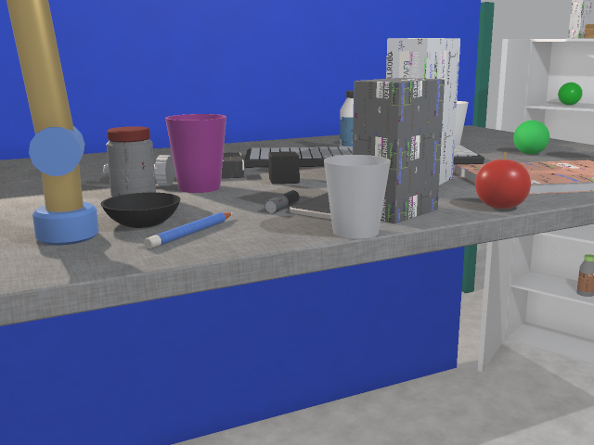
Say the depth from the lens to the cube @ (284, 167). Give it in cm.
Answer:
About 99.2 cm
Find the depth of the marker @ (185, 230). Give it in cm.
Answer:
About 71.8 cm
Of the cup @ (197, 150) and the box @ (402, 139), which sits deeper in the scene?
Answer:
The cup
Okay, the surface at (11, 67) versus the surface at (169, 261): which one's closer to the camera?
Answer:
The surface at (169, 261)
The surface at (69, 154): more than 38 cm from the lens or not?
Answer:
Yes
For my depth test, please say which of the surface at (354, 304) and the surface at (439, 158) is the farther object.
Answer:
The surface at (354, 304)
